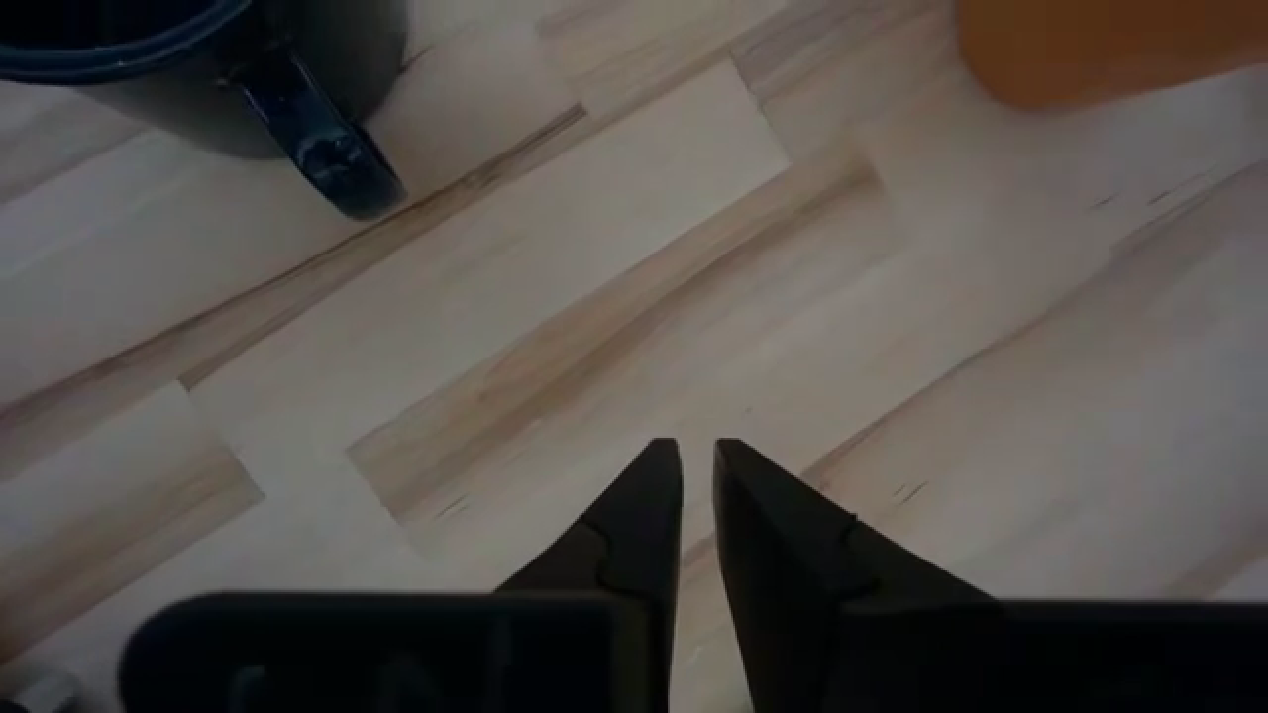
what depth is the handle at 14.3 centimeters
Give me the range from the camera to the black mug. 13.3 centimeters
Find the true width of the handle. 1.4 centimeters
